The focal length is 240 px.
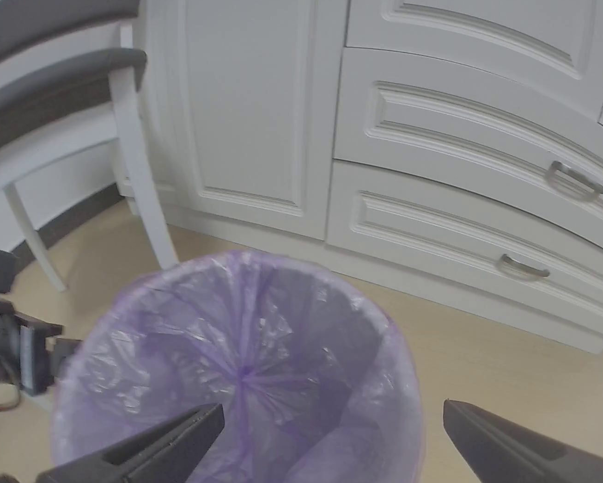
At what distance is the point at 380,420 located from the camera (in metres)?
0.112

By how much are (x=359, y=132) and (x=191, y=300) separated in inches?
13.56

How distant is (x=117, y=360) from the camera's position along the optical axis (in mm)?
135

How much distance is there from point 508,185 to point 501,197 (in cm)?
2.2

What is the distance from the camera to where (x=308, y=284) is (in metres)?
0.207

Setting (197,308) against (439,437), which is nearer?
(197,308)

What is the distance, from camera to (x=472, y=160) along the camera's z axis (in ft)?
1.020

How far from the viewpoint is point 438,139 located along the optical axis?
32.3 centimetres

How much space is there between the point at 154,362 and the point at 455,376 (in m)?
0.447

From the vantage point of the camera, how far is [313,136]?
16.36 inches

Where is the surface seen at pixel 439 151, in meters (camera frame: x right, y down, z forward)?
(0.206, -0.145, 0.331)

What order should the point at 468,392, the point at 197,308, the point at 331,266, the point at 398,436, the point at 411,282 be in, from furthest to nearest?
the point at 331,266 > the point at 411,282 > the point at 468,392 > the point at 197,308 > the point at 398,436

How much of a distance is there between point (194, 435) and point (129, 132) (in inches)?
11.28

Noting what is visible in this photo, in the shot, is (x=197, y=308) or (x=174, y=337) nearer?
(x=174, y=337)

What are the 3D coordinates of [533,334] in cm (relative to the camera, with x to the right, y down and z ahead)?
(54.6, 19.4, 37.9)

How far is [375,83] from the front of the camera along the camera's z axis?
1.069 feet

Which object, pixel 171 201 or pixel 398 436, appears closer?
pixel 398 436

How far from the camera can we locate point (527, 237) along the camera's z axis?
311 mm

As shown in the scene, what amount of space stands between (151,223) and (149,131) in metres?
0.461

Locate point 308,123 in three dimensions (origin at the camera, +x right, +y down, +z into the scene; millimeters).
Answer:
(9, -206, 407)

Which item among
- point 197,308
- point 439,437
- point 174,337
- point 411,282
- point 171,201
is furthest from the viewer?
point 171,201

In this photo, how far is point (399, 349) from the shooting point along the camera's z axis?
0.139m

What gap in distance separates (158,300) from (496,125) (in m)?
0.458
